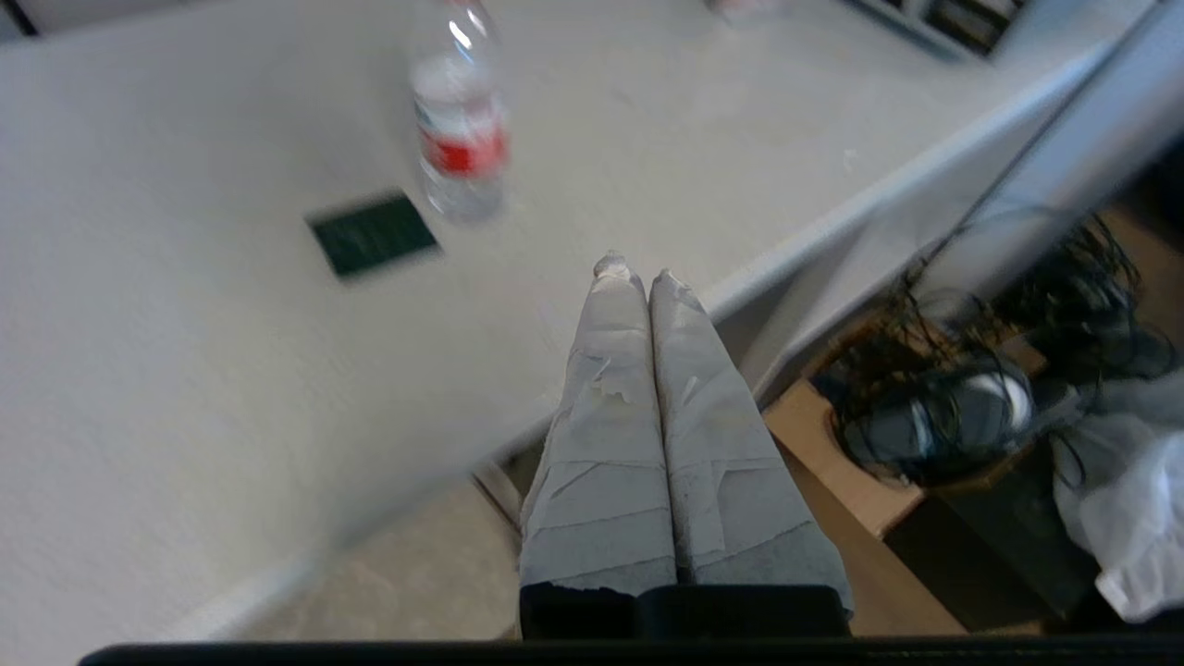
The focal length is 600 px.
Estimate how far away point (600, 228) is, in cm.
53.1
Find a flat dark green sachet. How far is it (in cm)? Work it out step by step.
Position in the image: (373, 233)
Edges: (323, 251), (422, 218)
Span in pixels = √((422 - 323)² + (251 - 218)²) = 104 px
Actual span ≈ 8.4 cm
Distance = focal length × actual span / span in pixels = 600 × 8.4 / 104 = 48.5 cm
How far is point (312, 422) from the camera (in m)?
0.406
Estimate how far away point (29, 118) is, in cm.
50.3
